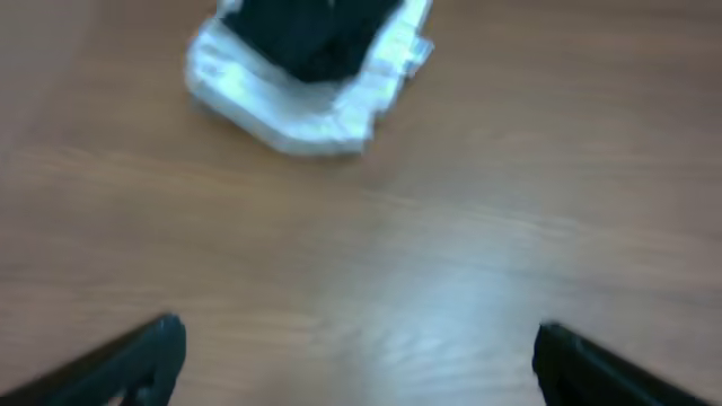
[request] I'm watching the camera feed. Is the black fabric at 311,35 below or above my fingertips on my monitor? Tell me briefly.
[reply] In the image, the black fabric at 311,35 is above the fingertips.
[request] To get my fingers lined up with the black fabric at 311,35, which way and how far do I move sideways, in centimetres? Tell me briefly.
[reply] It's 5.5 cm to the left.
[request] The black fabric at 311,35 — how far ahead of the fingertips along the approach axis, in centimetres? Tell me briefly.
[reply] I'd say 36.2 cm.
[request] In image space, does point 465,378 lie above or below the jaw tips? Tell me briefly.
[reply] Point 465,378 appears below the jaw tips in the picture.
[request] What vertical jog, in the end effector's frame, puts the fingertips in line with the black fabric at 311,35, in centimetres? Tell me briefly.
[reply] I'd say 6.2 cm up.
